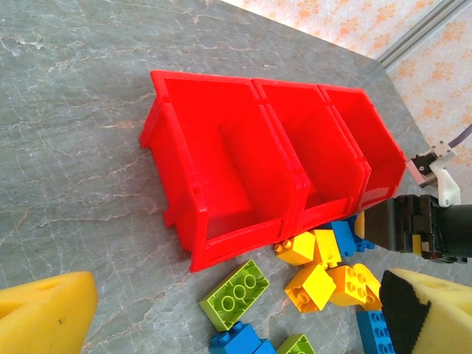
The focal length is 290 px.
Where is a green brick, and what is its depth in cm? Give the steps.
Location: (237, 293)
Edges: (210, 319), (261, 272)
Size in the image = sqrt((261 - 210)^2 + (319 - 272)^2) = 69 px
Real size: about 6.7 cm
Distance from the camera = focal length * real size / size in the image = 290 * 6.7 / 69 = 28.2 cm
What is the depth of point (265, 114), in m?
0.31
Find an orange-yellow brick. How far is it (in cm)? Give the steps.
Location: (349, 293)
Edges: (346, 265), (349, 304)
Size in the image = sqrt((349 - 346)^2 + (304 - 265)^2) = 39 px
Real size: about 4.4 cm
Distance from the camera = focal length * real size / size in the image = 290 * 4.4 / 39 = 32.7 cm
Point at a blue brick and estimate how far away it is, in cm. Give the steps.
Location: (241, 339)
Edges: (212, 337), (258, 337)
Size in the image = 258 - 212 = 46 px
Real size: about 3.9 cm
Distance from the camera = focal length * real size / size in the image = 290 * 3.9 / 46 = 24.6 cm
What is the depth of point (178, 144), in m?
0.24
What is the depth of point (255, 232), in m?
0.28
